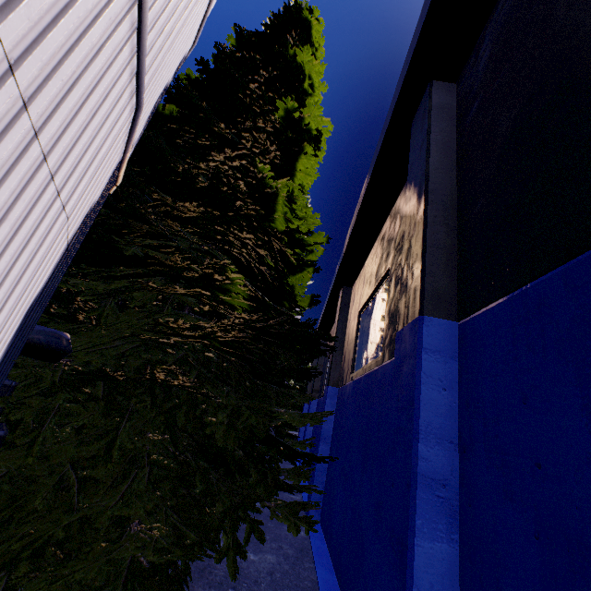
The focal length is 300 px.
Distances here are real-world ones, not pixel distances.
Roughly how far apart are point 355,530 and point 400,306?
17.5 feet

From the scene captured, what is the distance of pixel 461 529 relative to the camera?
305 cm

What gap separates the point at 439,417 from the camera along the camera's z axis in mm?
3490

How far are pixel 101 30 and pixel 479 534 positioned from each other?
4.85 meters

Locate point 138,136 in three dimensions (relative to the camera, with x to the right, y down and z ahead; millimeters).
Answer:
(-2119, -2156, 4000)

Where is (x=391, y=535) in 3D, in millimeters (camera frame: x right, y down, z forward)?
(1141, 2834, 3494)

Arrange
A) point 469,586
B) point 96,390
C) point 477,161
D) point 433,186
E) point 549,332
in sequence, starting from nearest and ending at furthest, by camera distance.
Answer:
1. point 549,332
2. point 469,586
3. point 96,390
4. point 477,161
5. point 433,186

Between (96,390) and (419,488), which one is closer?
(419,488)

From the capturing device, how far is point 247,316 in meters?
3.97

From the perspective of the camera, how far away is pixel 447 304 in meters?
4.04

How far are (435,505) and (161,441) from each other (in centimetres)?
380

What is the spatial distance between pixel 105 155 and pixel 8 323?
1515mm

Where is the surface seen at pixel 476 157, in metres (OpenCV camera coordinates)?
(2.65, -2.01, 4.31)

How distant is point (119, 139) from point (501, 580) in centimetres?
508

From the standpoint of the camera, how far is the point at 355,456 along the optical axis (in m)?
7.93

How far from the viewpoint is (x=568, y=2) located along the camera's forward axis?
299cm

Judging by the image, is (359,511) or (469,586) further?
(359,511)

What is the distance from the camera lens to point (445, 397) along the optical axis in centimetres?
358

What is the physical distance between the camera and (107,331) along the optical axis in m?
5.44

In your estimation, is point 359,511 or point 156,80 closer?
point 156,80

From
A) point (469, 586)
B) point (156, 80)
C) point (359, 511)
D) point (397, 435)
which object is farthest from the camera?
point (359, 511)

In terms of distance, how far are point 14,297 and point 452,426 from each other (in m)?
4.27

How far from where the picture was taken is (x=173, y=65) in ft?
12.9
